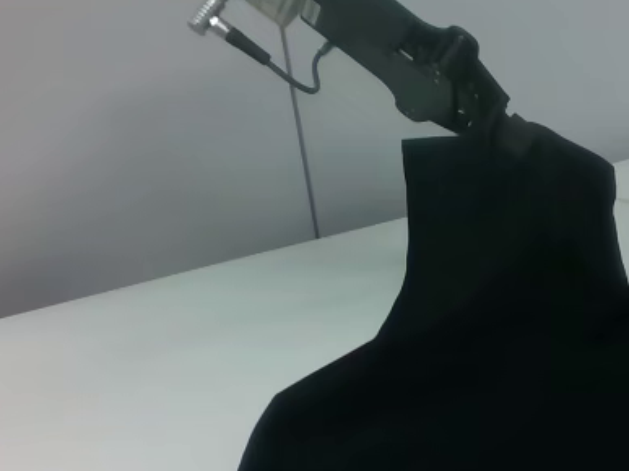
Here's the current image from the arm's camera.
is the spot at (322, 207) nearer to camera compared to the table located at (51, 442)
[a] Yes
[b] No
b
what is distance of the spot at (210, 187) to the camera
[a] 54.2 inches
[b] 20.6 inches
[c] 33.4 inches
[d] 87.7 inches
c
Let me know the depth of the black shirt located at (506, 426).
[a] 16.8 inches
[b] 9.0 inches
a
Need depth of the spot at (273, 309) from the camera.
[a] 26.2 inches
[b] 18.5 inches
a
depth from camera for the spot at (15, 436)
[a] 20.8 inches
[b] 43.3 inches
a
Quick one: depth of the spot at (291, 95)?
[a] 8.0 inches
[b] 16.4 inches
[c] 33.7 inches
c
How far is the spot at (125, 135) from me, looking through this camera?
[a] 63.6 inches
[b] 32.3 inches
b
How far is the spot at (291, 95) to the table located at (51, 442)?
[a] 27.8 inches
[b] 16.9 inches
b
